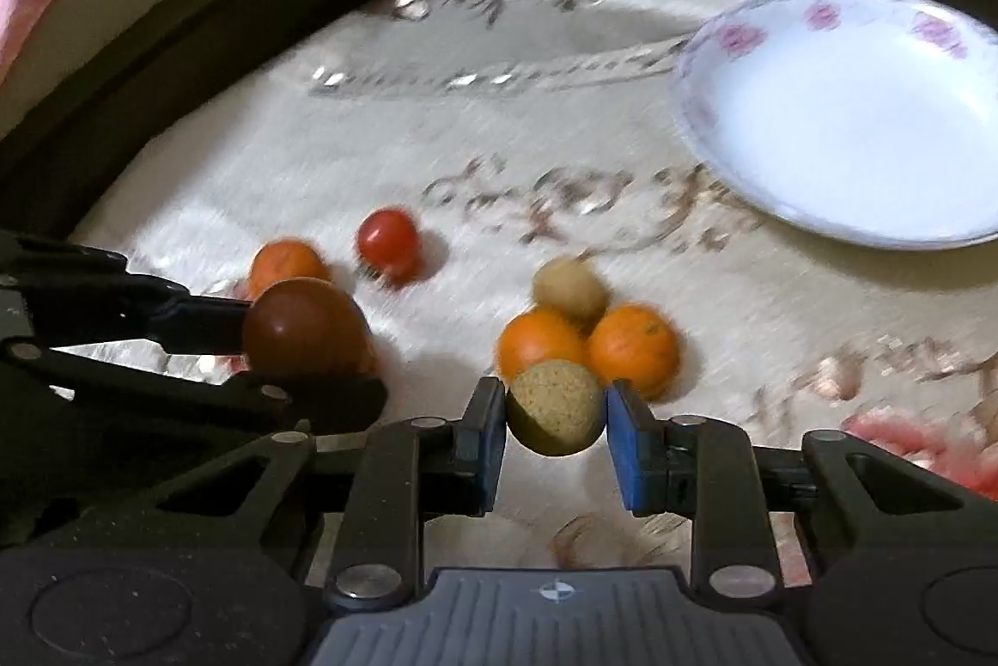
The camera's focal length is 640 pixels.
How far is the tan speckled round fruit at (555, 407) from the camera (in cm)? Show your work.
Physical size ≈ 2.1 cm
Edge pixels: (555, 359), (555, 456)
Size in the image = 456 − 359 = 97 px
Distance = focal length × physical size / size in the image = 640 × 2.1 / 97 = 13.9 cm
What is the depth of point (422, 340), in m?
0.237
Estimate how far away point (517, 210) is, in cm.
27.4
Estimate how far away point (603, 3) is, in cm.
37.1
